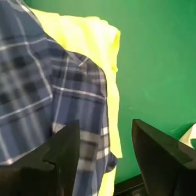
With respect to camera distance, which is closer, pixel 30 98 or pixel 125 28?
pixel 30 98

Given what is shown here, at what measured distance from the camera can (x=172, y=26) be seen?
0.775ft

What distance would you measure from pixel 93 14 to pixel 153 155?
184 millimetres

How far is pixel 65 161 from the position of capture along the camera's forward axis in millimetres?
65

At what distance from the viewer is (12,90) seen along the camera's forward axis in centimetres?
10.8

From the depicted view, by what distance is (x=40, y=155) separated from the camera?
0.060 m

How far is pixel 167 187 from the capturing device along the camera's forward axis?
7.3cm

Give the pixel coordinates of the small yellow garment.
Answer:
(81, 38)

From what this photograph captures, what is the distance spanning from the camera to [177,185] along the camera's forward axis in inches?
2.59

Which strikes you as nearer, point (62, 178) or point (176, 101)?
point (62, 178)

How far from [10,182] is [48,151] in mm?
30

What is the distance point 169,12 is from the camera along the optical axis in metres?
0.231

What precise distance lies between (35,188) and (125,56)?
8.34 inches

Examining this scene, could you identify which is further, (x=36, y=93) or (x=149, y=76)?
(x=149, y=76)

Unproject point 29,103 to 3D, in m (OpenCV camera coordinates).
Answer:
(-0.045, 0.004, 0.114)

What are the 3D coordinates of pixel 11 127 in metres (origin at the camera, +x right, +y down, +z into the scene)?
(-0.056, 0.019, 0.110)

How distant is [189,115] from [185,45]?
0.336 ft

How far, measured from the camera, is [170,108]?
0.260 m
